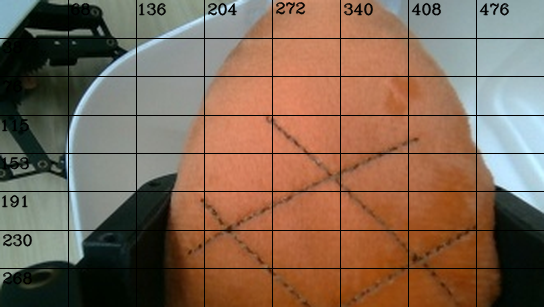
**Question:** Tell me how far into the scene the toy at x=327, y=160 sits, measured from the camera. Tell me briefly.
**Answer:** Roughly 63 millimeters.

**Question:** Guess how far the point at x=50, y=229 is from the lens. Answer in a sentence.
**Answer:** I'd say 268 millimeters.

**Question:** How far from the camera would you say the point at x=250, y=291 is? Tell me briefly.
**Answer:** Roughly 63 millimeters from the viewpoint.

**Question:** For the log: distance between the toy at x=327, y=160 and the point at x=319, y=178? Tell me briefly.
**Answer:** roughly 4 millimeters

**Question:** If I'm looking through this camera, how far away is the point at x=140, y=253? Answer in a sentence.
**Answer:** The point at x=140, y=253 sits about 68 millimeters away.

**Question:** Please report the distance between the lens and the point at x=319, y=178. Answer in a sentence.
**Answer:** The point at x=319, y=178 sits about 63 millimeters away.

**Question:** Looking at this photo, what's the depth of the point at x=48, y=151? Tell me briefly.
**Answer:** Estimated at 291 millimeters.

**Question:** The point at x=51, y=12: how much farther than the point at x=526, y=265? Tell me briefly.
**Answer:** About 177 millimeters further away.

